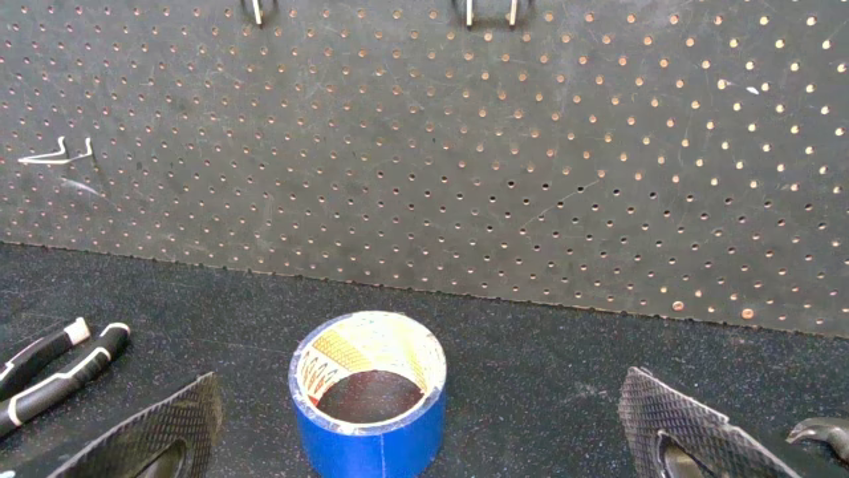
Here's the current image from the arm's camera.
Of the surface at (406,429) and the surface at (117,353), the surface at (117,353) is lower.
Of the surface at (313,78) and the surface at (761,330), the surface at (313,78) is higher.
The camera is 22.7 cm above the tabletop.
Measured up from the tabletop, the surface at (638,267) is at 4.3 cm.
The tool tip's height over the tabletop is 15.1 cm.
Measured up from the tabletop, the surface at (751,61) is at 19.0 cm.
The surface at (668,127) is 14.8 cm above the tabletop.
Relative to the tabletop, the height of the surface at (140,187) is 7.5 cm.
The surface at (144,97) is 15.5 cm above the tabletop.
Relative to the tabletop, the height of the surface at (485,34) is 20.3 cm.
